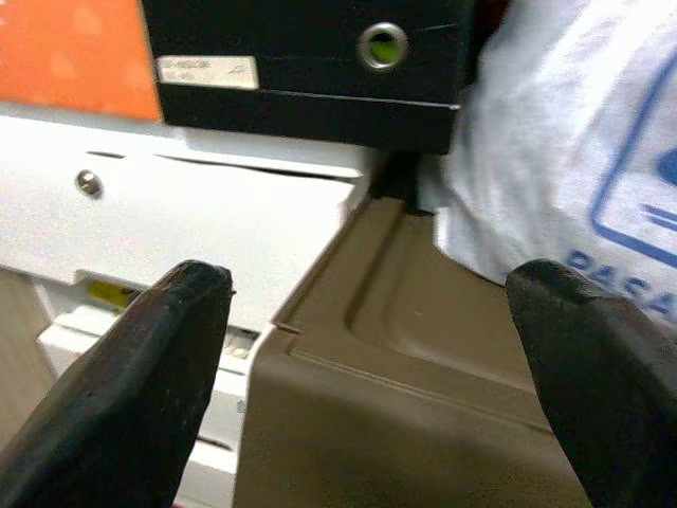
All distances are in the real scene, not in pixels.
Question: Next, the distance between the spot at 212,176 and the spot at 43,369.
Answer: About 45.8 centimetres.

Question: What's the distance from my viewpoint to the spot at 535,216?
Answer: About 23.5 centimetres.

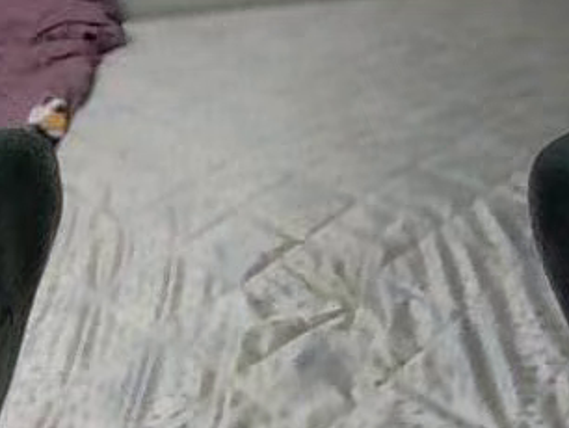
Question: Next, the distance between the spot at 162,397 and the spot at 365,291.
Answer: About 19.5 centimetres.

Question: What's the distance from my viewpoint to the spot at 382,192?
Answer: About 80.0 centimetres.

